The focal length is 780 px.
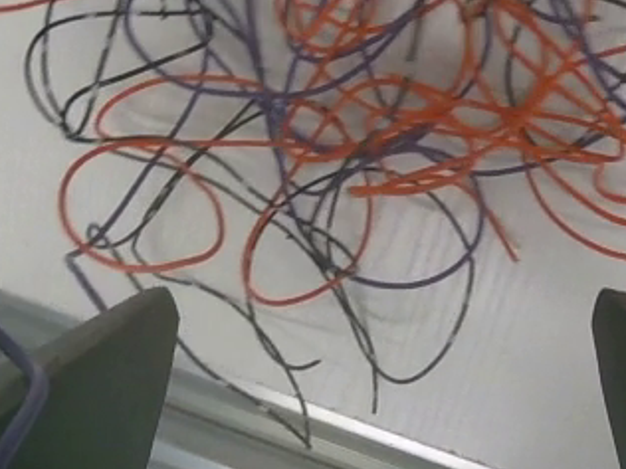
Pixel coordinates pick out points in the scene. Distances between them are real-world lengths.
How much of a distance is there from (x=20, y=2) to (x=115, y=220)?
0.083 metres

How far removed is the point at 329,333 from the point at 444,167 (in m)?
0.077

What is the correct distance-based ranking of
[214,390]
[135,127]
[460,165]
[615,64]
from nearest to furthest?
[615,64] < [460,165] < [135,127] < [214,390]

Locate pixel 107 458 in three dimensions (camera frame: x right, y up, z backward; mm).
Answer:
(-30, -33, -117)

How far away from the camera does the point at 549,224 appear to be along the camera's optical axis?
0.254 meters

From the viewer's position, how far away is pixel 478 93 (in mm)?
246

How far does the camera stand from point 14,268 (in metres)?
0.311

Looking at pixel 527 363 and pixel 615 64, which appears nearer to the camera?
pixel 615 64

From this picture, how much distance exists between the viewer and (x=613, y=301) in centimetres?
13.4

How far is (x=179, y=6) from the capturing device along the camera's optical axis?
26.2 centimetres

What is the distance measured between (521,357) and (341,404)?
0.233ft

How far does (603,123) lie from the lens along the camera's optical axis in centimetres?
24.0

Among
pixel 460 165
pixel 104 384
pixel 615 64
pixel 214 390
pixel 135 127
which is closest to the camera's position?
pixel 104 384

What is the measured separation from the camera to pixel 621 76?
0.729 feet

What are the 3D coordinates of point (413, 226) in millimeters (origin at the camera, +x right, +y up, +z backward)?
(36, 3, -266)

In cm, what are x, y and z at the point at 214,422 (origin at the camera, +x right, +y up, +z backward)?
(-3.8, -7.4, -31.2)

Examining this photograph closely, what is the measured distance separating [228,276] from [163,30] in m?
0.090

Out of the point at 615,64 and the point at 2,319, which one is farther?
the point at 2,319

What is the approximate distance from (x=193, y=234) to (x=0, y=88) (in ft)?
0.286

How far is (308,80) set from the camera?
25.9 centimetres

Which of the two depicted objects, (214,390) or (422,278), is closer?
(422,278)

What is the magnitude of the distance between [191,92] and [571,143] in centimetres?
13.0

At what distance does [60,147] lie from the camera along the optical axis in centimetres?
28.9
